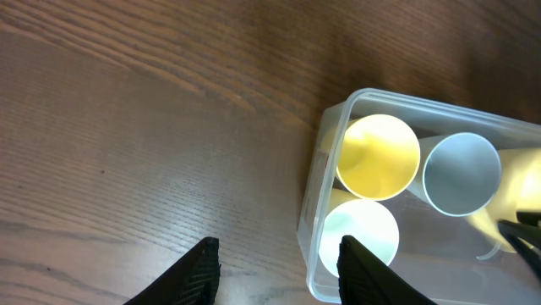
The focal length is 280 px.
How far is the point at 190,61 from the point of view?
293 mm

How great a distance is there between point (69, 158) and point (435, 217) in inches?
17.21

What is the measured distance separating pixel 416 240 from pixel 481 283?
0.12m

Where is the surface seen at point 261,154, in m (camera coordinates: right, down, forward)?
(-0.013, 0.002, 0.314)

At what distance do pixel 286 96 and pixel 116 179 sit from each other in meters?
0.21

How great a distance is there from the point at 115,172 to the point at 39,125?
8.7 cm

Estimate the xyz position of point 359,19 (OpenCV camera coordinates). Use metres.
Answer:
(0.099, -0.152, 0.311)

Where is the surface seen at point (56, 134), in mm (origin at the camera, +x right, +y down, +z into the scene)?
(-226, -20, 283)

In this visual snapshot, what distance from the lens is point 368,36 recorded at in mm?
315

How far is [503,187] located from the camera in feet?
0.85

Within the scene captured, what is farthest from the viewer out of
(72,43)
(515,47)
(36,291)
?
(515,47)

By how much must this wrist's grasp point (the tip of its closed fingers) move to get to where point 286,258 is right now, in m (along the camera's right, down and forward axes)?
(0.017, 0.094, 0.237)

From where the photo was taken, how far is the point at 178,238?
12.29 inches

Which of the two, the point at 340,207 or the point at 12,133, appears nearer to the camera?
the point at 340,207

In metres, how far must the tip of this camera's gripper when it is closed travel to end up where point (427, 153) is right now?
0.21

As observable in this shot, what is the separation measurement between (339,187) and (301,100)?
0.11 meters

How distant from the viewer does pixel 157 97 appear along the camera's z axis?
0.29 m

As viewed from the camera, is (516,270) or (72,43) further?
(516,270)

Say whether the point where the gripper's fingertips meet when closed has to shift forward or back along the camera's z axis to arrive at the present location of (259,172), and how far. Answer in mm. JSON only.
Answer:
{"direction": "forward", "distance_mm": 221}

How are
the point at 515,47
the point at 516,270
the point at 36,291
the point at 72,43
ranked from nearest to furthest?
the point at 72,43 → the point at 36,291 → the point at 515,47 → the point at 516,270

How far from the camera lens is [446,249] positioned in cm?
36.0

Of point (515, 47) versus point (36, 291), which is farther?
point (515, 47)

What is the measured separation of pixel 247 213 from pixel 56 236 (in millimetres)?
208

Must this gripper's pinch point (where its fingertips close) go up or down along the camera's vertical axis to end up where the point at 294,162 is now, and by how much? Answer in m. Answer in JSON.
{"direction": "up", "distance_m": 0.023}

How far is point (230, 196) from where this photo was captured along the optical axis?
1.032 ft

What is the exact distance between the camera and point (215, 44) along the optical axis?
294 millimetres

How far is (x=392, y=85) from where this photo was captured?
1.066 ft
